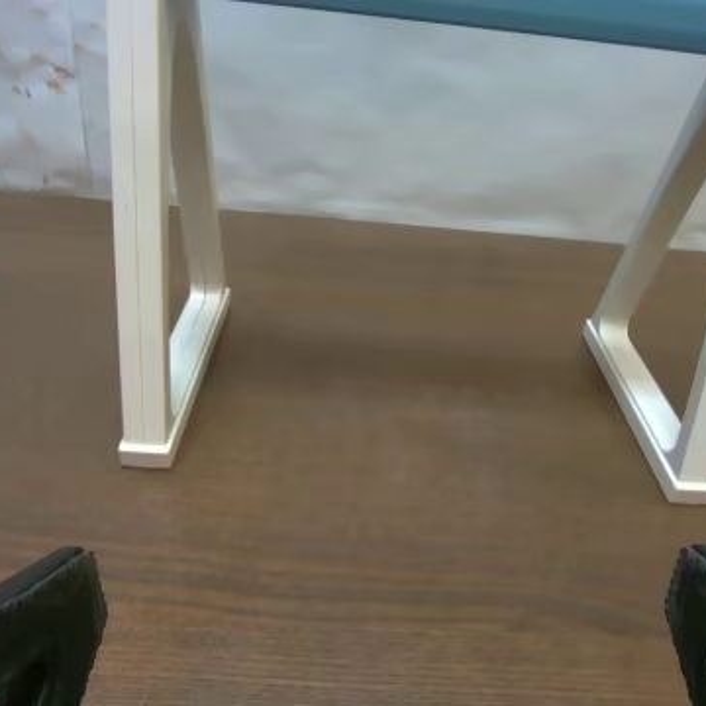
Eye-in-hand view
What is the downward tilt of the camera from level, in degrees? 34
